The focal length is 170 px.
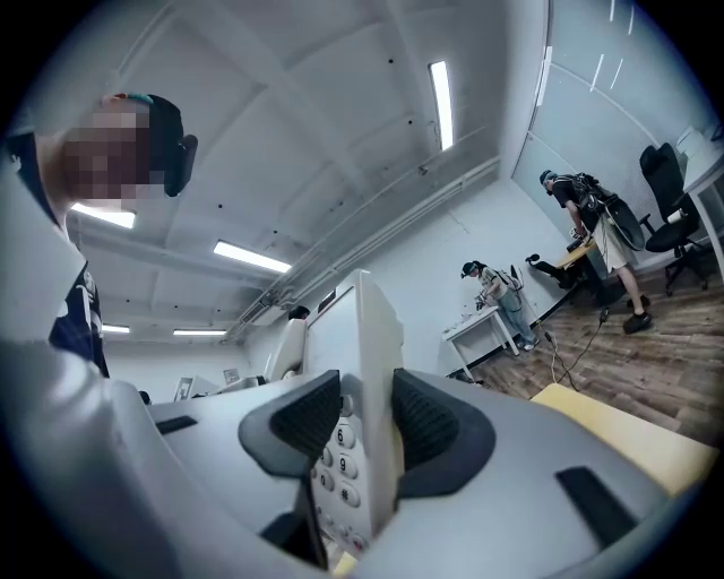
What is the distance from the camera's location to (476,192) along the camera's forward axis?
294.0 centimetres

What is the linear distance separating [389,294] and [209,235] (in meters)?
3.571

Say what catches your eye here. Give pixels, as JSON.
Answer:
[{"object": "telephone", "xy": [359, 339]}]

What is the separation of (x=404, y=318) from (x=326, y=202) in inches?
107.73

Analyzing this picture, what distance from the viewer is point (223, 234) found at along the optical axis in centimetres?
248.8

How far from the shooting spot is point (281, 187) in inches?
95.26

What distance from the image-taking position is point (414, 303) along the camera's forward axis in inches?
125.36

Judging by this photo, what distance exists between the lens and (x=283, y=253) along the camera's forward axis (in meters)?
3.680

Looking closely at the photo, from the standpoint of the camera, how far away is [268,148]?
1.821 m

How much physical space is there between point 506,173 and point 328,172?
348.4 cm

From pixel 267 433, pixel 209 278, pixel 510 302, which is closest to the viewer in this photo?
pixel 267 433

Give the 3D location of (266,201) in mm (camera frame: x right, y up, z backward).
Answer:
(-1679, 1457, -2491)

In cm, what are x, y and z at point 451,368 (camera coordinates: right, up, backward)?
(154.7, -144.3, -271.8)

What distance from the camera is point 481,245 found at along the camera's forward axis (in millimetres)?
2797

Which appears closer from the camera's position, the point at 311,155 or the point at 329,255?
the point at 311,155

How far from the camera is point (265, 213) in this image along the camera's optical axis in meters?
2.650

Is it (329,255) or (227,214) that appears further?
(329,255)

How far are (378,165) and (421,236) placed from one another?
165.0 centimetres
